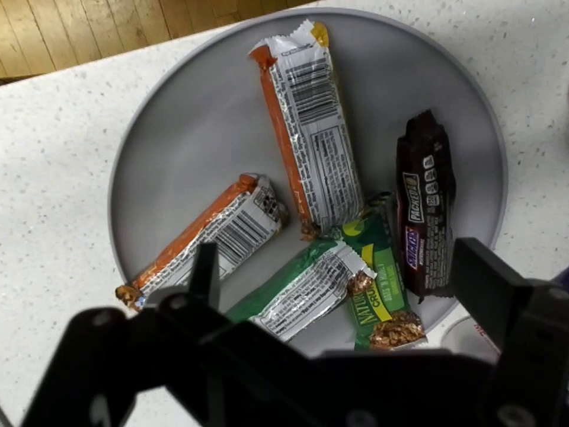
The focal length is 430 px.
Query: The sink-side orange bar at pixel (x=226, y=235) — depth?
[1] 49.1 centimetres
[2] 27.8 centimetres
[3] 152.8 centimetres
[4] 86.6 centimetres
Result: [2] 27.8 centimetres
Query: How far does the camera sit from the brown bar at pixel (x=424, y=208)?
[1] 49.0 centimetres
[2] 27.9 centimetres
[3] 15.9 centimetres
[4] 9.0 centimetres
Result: [2] 27.9 centimetres
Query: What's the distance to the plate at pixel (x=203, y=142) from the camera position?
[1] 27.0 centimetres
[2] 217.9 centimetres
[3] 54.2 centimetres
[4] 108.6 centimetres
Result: [1] 27.0 centimetres
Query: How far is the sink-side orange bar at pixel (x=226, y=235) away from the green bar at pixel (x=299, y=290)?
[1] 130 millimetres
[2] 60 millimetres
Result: [2] 60 millimetres
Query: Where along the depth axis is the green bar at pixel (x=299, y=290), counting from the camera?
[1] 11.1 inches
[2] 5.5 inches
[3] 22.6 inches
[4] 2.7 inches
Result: [1] 11.1 inches
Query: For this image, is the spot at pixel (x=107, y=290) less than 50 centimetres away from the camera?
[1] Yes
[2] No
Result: [1] Yes
